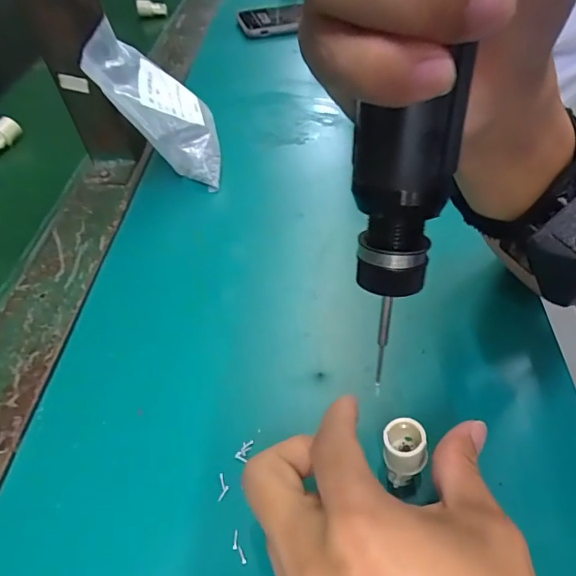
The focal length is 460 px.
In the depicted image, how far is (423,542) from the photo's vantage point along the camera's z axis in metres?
0.128

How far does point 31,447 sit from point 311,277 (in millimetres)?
193

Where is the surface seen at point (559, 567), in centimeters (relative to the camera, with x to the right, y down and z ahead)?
(13.1, 13.5, 20.9)

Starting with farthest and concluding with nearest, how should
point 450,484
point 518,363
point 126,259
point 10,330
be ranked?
point 126,259 → point 10,330 → point 518,363 → point 450,484

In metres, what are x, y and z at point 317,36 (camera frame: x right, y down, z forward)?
(0.008, -0.066, 0.125)

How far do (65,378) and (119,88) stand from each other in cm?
21.7

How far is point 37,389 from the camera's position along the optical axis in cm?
27.1

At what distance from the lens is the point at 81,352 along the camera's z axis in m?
0.291

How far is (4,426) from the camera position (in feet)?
0.840

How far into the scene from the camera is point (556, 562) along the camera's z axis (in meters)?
0.210

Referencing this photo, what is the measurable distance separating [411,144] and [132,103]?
286 millimetres

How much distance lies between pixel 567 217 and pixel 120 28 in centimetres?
73.2

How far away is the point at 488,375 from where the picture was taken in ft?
0.882

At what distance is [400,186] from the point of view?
13.9 cm

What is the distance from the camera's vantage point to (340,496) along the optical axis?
5.56 inches

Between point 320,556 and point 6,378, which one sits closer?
point 320,556

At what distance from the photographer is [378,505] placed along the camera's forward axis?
0.137m

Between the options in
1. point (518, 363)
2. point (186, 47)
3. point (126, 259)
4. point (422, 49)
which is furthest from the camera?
point (186, 47)

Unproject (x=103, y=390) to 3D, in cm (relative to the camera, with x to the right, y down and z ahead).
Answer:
(-10.7, 6.0, 27.4)

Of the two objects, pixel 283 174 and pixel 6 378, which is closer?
pixel 6 378

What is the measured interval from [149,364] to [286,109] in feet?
1.050

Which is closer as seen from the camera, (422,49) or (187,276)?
(422,49)

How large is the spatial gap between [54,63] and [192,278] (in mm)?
188
